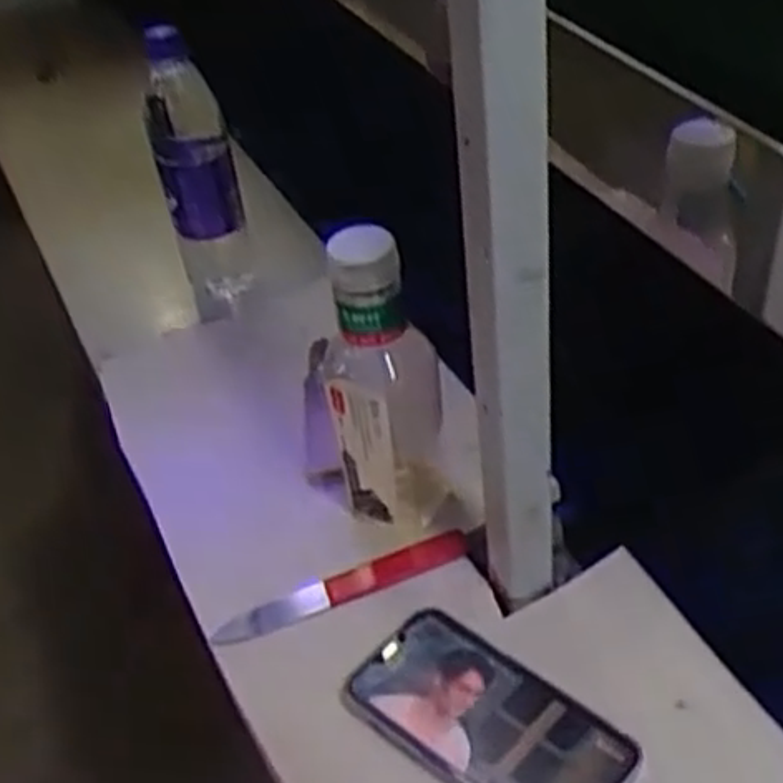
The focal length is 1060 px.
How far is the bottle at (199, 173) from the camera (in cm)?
93.9
